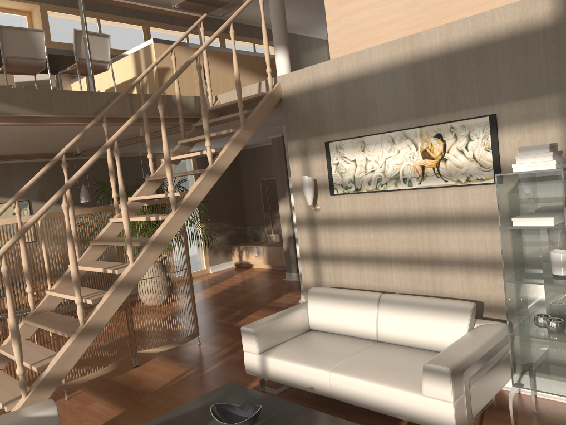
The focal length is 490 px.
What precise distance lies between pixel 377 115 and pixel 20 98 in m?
2.96

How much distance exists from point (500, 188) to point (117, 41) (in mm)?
7460

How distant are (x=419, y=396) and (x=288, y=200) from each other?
537 centimetres

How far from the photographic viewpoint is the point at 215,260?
9.86m

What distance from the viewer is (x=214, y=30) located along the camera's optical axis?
10023 millimetres

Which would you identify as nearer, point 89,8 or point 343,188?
point 343,188

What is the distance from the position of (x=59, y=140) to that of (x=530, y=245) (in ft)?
17.6

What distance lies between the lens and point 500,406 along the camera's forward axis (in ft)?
11.1

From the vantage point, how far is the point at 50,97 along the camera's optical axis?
168 inches

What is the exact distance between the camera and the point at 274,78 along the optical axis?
4.85 metres

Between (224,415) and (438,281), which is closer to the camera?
(224,415)

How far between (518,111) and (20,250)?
12.7ft

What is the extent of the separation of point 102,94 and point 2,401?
2.74 m

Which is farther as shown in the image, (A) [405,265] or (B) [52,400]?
(A) [405,265]

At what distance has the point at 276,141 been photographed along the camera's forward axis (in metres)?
8.07

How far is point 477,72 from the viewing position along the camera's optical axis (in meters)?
3.50

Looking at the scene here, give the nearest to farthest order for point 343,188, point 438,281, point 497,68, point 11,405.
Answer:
1. point 11,405
2. point 497,68
3. point 438,281
4. point 343,188

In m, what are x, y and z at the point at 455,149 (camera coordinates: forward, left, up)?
(3.67, -1.28, 0.47)

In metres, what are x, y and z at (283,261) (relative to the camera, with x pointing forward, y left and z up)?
(9.03, -0.01, -0.90)

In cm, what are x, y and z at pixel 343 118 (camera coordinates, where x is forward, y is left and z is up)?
(434, -53, 83)

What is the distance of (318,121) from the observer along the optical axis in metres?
4.54

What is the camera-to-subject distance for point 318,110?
4.52 metres

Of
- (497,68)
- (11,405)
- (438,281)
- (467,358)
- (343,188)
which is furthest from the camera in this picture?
(343,188)
